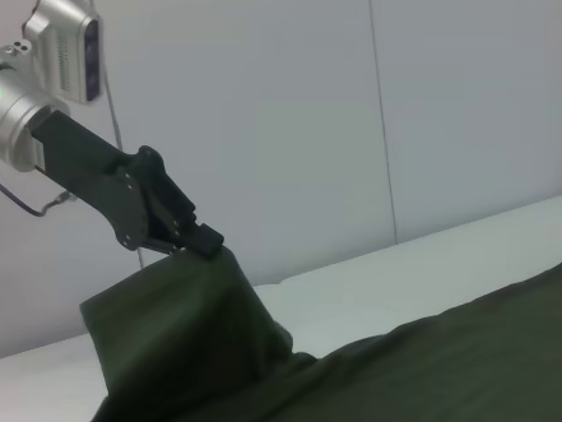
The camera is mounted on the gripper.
nearest to cam (point column 414, row 3|point column 193, row 420): point column 193, row 420
point column 473, row 417 depth estimate: 50.2 centimeters
farther item, point column 459, row 418 vs point column 86, row 347: point column 86, row 347
further back: point column 167, row 277 or point column 450, row 207: point column 450, row 207
